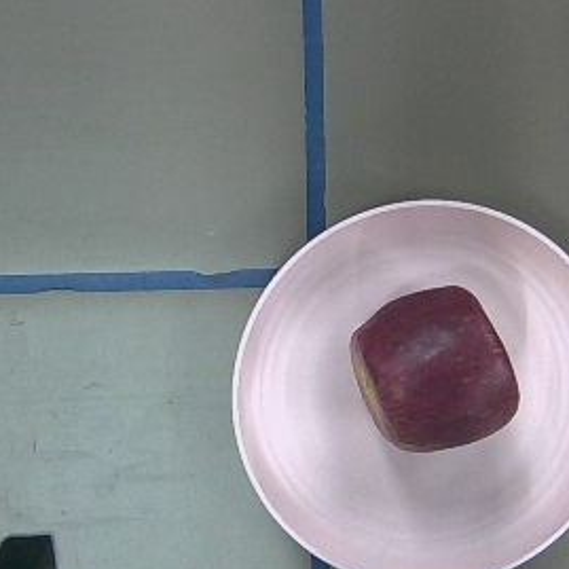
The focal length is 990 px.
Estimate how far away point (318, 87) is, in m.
0.502
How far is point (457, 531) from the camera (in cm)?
51.9
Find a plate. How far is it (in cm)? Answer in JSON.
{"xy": [455, 517], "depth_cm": 52.1}
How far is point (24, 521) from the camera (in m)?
0.526
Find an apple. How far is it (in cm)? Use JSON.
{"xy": [430, 358], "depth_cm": 43.9}
